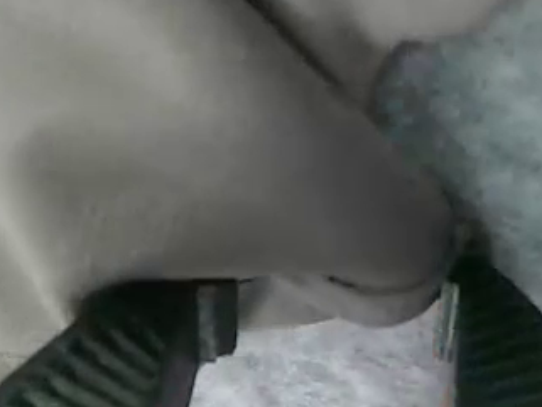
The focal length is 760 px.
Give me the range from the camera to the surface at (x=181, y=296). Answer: ~117 millimeters
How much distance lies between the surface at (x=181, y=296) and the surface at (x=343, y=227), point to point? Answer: ~28 millimeters
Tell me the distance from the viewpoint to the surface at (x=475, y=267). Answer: ~116 millimeters
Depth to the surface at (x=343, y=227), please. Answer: ~107 millimeters
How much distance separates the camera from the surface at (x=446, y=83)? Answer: ~96 millimeters
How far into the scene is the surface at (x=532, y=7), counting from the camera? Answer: ~84 millimeters
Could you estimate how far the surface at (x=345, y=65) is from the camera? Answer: ~94 millimeters
